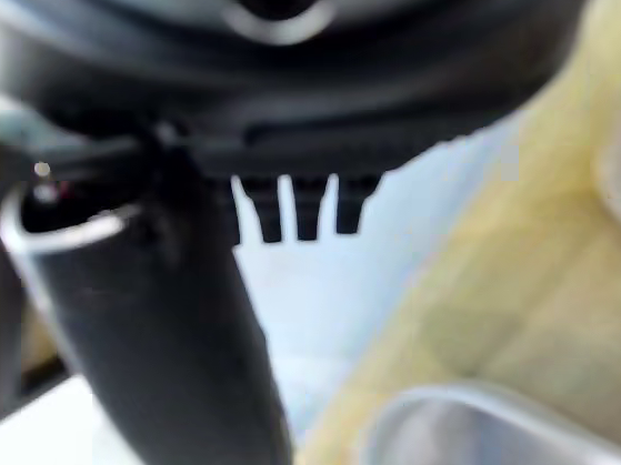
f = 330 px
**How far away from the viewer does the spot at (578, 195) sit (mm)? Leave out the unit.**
232

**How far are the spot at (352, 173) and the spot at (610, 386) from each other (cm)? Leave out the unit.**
22.8

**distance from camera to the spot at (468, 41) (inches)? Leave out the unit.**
1.9

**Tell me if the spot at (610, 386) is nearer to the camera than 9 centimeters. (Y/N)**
N

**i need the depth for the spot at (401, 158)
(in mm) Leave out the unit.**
69

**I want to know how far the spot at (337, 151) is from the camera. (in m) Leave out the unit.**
0.063

